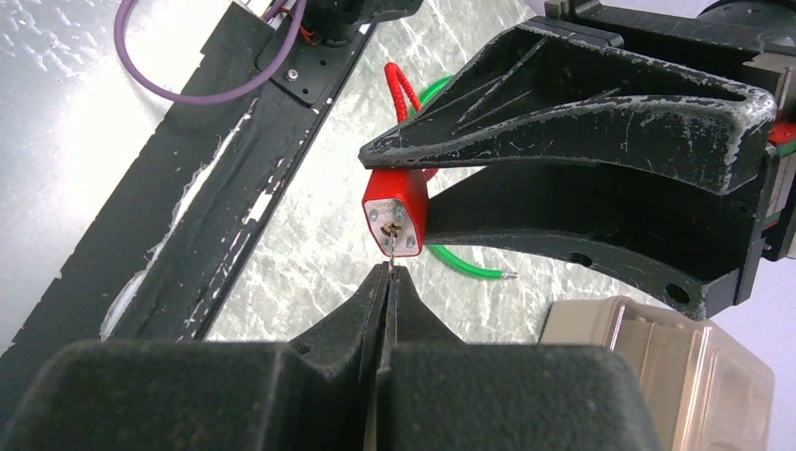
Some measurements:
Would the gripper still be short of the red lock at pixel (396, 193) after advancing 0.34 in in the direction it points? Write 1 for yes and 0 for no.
1

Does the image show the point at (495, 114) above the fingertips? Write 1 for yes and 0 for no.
1

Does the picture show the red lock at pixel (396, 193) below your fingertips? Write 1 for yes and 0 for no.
0

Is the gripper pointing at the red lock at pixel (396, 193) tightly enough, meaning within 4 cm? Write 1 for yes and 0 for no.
1

